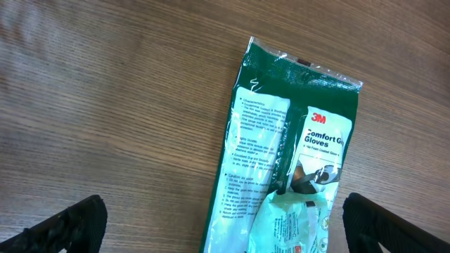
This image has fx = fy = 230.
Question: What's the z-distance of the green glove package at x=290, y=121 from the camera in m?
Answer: 0.211 m.

